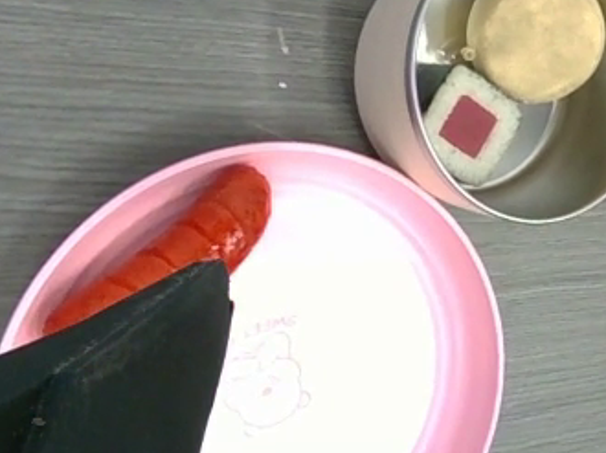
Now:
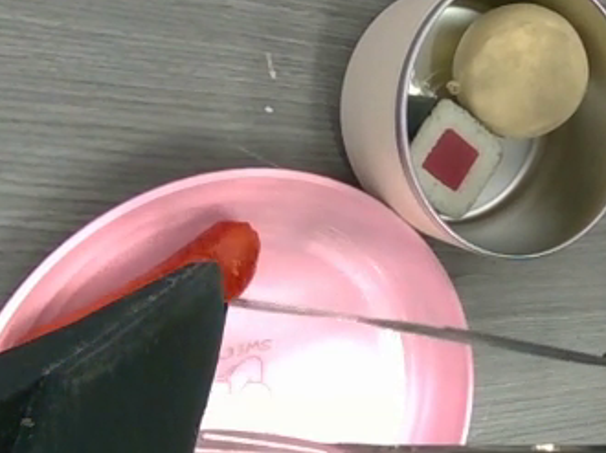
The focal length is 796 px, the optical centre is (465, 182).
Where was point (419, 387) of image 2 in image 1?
[449, 360]
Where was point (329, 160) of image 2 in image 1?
[346, 133]
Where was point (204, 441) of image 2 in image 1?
[236, 417]
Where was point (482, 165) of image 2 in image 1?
[501, 132]
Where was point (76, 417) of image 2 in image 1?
on the gripper
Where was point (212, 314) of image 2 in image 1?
on the gripper
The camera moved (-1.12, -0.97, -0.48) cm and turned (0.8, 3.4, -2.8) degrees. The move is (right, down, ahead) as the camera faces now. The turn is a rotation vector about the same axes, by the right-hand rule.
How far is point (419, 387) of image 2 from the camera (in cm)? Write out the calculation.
In image 1: (449, 360)
Lens distortion: small
With the camera's turn undone = (449, 360) rotated by (-0.8, -3.4, 2.8) degrees = (393, 370)
Parallax in x = 393 - 419 = -26 px
Pixels from centre = 393 - 465 = -72 px
Depth = (focal length × move right - pixels from centre × move ahead) / parallax = (796 × (-1.12) - (-72) × (-0.48)) / (-26) = (-891.52 - 34.56) / (-26) = -926.08 / (-26) = 35.6 cm
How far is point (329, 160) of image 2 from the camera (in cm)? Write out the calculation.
In image 1: (346, 133)
Lens distortion: small
With the camera's turn undone = (346, 133) rotated by (-0.8, -3.4, 2.8) degrees = (300, 137)
Parallax in x = 300 - 329 = -29 px
Pixels from centre = 300 - 465 = -165 px
Depth = (focal length × move right - pixels from centre × move ahead) / parallax = (796 × (-1.12) - (-165) × (-0.48)) / (-29) = (-891.52 - 79.2) / (-29) = -970.72 / (-29) = 33.5 cm
